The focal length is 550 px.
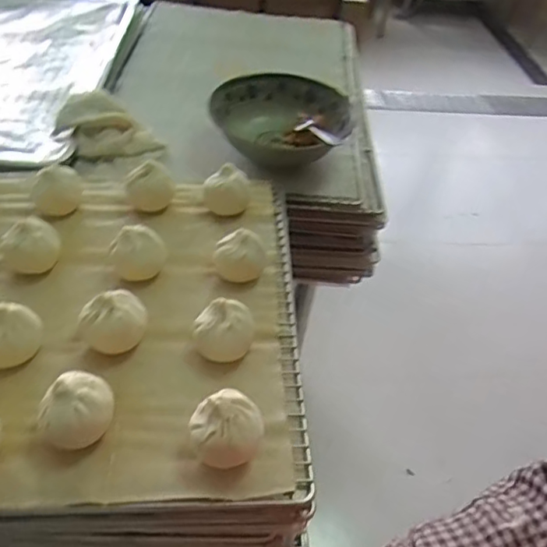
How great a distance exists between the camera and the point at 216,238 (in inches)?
23.00

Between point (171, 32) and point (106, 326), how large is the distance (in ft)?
2.464

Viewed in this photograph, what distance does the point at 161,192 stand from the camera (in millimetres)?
587

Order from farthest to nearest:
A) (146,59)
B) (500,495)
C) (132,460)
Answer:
(146,59) → (132,460) → (500,495)

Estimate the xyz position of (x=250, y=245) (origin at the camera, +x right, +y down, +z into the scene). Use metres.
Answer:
(-0.022, -0.027, 0.526)

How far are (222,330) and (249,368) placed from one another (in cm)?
4.4

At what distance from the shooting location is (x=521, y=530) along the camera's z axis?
30.7cm

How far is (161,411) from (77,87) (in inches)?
23.88

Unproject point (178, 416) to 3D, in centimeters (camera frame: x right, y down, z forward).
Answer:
(-7.5, 11.3, 42.9)

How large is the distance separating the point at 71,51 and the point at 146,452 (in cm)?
75.8

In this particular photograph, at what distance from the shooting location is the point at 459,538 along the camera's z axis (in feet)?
1.010

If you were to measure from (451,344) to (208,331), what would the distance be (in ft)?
5.728

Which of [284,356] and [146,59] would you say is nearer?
[284,356]

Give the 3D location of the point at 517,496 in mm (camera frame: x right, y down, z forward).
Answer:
(148, 136, 331)

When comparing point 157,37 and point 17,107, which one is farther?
point 157,37

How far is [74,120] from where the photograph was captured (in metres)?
0.727

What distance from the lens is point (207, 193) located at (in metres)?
0.617

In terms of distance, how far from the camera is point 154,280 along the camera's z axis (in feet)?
1.802

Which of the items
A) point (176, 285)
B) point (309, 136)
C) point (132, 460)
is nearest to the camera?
point (132, 460)

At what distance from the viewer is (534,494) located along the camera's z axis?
32.7 centimetres

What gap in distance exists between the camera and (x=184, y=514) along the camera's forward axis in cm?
38.8

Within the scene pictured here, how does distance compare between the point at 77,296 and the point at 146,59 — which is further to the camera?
the point at 146,59

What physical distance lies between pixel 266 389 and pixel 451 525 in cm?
18.4
